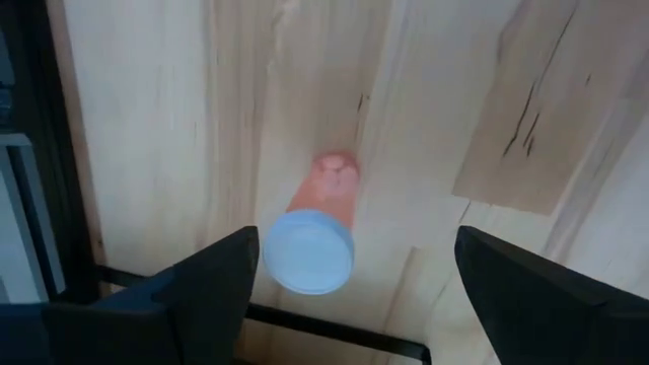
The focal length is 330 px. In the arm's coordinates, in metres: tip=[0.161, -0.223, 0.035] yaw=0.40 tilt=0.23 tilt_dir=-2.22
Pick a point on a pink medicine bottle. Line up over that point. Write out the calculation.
Pink medicine bottle: at (309, 248)
Where the gripper would land: (353, 239)
Offset right in the picture ≈ -0.011 m
Offset up in the picture ≈ 0.007 m (measured parallel to the ground, though from here the point appears below the landing spot)
Picture right, in the arm's axes = (cos(yaw), sin(yaw)) = (cos(0.40), sin(0.40)) = (0.921, 0.389)
Picture up, in the arm's axes = (-sin(yaw), cos(yaw)) = (-0.389, 0.921)
Move = offset right * picture right + offset up * picture up = -0.011 * (0.921, 0.389) + 0.007 * (-0.389, 0.921) = (-0.013, 0.002) m
Goal = tip + move = (0.161, -0.223) + (-0.013, 0.002) = (0.148, -0.221) m
Distance to move = sqrt((-0.013)^2 + 0.002^2) = 0.013 m
Lined up to begin with (within 0.02 m)? 0.013 < 0.02, so yes
